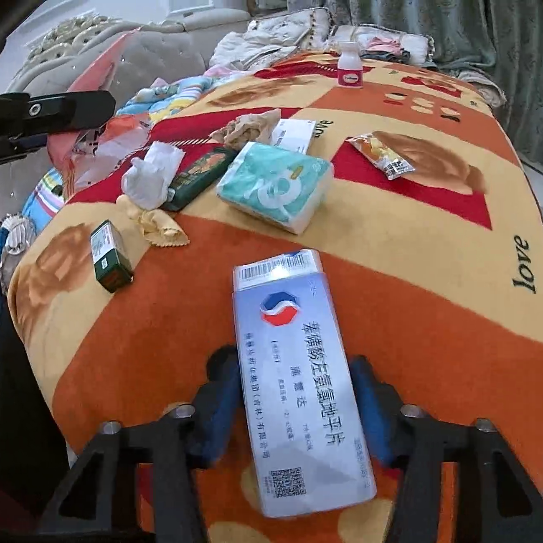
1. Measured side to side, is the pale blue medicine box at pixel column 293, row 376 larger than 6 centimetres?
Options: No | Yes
No
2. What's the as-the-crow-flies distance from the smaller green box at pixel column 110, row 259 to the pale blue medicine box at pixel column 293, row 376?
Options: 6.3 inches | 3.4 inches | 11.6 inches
6.3 inches
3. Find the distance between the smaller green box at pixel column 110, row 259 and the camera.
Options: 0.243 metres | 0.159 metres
0.159 metres
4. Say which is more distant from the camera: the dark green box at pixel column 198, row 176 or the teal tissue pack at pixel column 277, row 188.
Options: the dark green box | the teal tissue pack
the dark green box
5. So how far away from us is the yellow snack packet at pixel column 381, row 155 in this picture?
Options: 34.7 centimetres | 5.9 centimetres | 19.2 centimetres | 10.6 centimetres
19.2 centimetres
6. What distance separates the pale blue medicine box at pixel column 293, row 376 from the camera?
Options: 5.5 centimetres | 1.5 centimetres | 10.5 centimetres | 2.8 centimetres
10.5 centimetres
